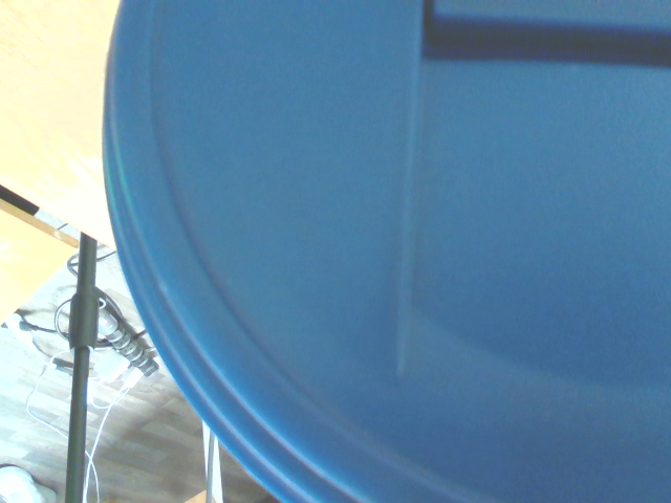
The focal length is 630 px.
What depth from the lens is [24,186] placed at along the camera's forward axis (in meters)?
0.368

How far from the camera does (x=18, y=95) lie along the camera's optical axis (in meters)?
0.329

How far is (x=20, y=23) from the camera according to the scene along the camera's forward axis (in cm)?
30.5

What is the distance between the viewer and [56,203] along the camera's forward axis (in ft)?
1.253

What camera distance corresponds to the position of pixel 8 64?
0.317 meters

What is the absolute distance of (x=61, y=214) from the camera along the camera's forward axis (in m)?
0.389

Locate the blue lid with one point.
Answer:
(419,210)

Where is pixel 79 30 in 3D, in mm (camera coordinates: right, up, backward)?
(-126, 105, -314)

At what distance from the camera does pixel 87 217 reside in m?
0.395

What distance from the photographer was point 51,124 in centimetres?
34.5
